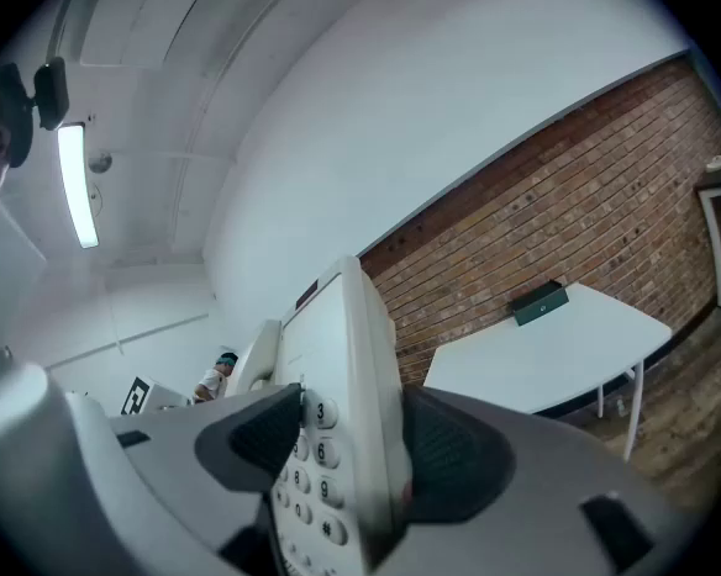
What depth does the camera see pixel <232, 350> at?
219.2 cm
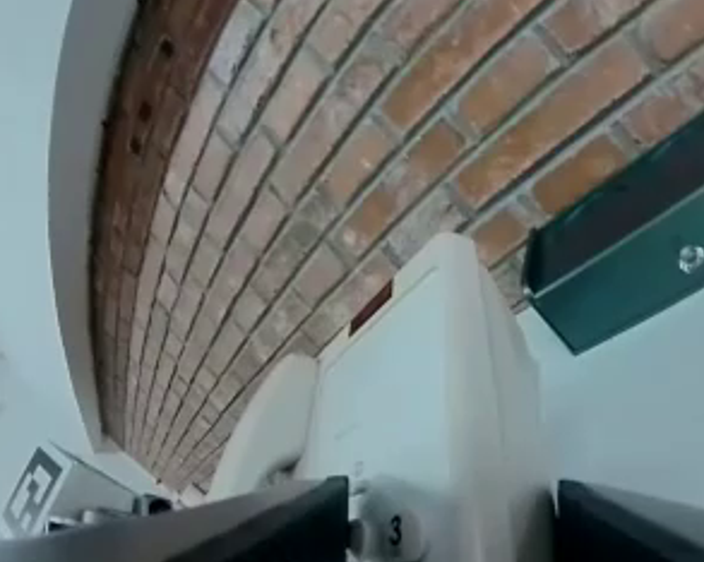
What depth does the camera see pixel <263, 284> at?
63.2 cm
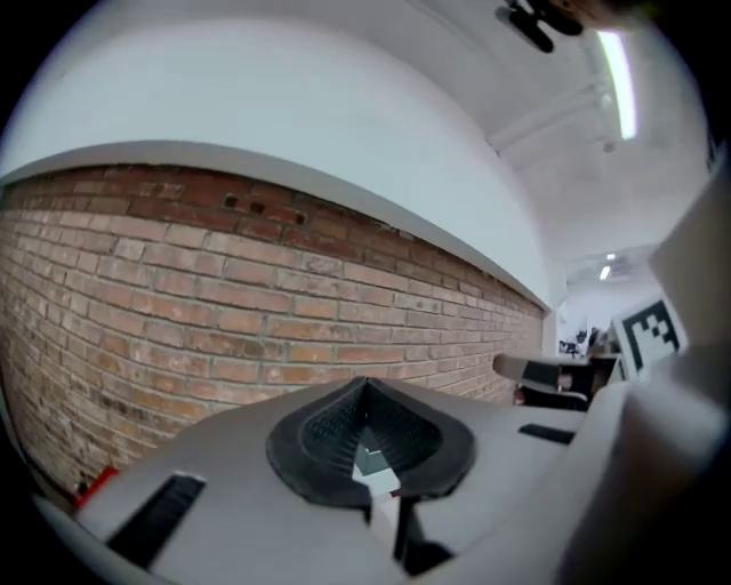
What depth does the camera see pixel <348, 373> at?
45.9 cm
